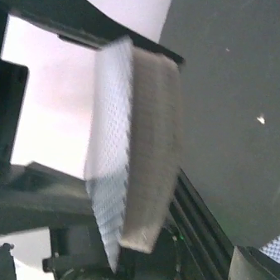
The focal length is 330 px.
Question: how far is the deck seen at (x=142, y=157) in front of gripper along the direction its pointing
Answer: 1.3 centimetres

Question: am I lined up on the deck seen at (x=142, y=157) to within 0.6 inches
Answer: no

